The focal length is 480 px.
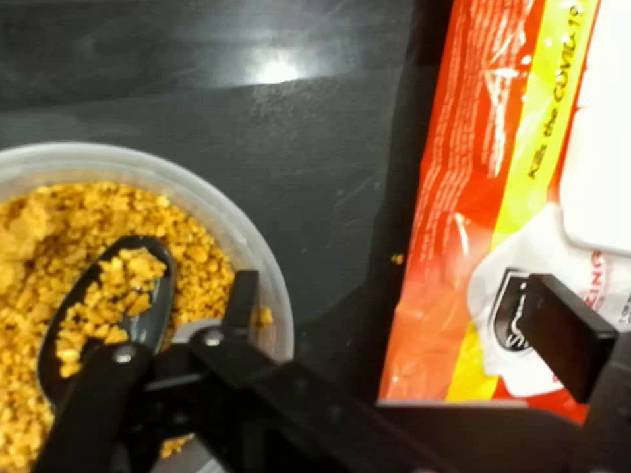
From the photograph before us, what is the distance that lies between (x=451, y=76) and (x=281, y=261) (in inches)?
3.92

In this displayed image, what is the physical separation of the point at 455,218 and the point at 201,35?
0.115m

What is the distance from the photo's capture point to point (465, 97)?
18.4 cm

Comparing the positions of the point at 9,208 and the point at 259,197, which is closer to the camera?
the point at 9,208

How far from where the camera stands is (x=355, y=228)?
206 millimetres

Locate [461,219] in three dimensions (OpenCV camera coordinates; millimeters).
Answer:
(54, -6, 181)

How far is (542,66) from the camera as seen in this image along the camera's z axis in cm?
17.1

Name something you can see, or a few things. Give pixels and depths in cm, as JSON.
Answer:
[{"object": "black spoon", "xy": [148, 321], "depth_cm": 15.7}, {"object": "red wipes pack", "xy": [476, 183], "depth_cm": 17.9}]

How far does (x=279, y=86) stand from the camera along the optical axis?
18.7 centimetres

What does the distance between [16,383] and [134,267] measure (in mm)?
51

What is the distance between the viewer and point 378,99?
0.203 meters

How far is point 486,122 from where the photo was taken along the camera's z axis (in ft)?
0.576

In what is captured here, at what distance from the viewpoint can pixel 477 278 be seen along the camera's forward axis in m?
0.178

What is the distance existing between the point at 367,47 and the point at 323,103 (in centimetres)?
3.0

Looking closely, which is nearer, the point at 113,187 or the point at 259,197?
the point at 113,187

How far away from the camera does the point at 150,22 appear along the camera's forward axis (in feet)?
0.549

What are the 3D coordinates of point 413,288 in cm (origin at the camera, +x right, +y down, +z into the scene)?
(3.9, 2.0, 19.2)

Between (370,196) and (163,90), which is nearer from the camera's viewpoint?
(163,90)
